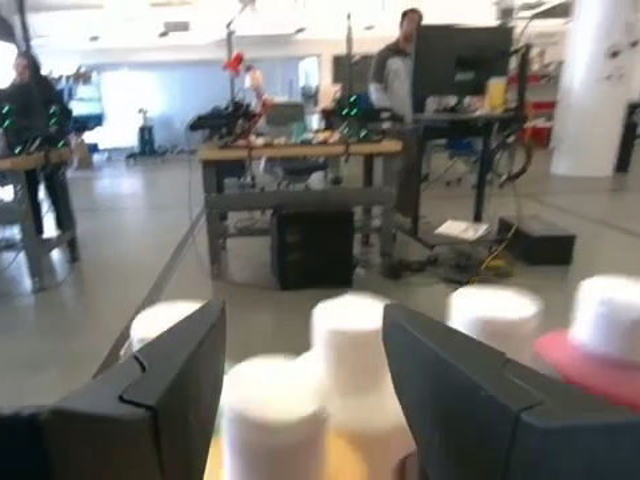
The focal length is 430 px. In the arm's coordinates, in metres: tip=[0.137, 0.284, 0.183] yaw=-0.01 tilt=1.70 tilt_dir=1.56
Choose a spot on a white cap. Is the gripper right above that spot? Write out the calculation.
White cap: pixel (626, 315)
Going straight down, the gripper lands at: (303, 368)
Offset right in the image ≈ 0.113 m
Offset up in the image ≈ 0.034 m
Image right, in the arm's axes = (cos(yaw), sin(yaw)) = (cos(-0.01), sin(-0.01)) = (1.000, -0.010)
Image up, in the arm's axes = (-sin(yaw), cos(yaw)) = (0.010, 1.000)
Move = offset right × image right + offset up × image up = 0.113 × (1.000, -0.010) + 0.034 × (0.010, 1.000) = (0.113, 0.033) m
New position = tip + move = (0.137, 0.284) + (0.113, 0.033) = (0.250, 0.317) m
Length of the move = √(0.113² + 0.033²) = 0.118 m
Lined up (within 0.02 m)? 0.118 ≥ 0.02, so no
